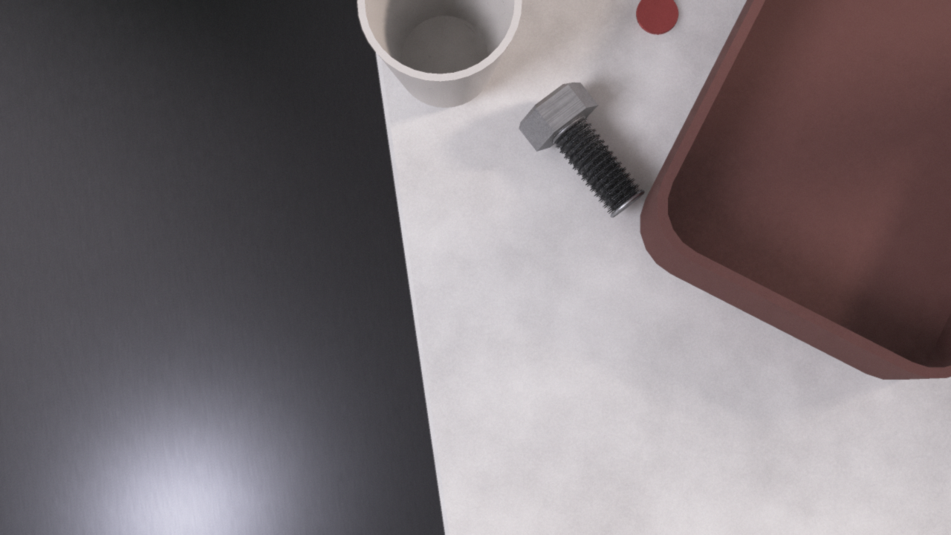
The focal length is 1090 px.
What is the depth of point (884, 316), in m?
0.501
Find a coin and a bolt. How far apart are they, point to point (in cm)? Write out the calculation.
Coin: pixel (657, 15), depth ≈ 52.0 cm
Bolt: pixel (579, 144), depth ≈ 49.3 cm
Difference across the image ≈ 7.6 cm
Depth difference = 52.0 - 49.3 = 2.7 cm
Distance = sqrt(difference across the image^2 + depth difference^2) = sqrt(7.6^2 + 2.7^2) = 8.1 cm
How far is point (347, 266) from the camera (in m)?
1.339
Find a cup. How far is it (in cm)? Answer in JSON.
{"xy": [440, 44], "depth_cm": 51.7}
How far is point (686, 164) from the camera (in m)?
0.509
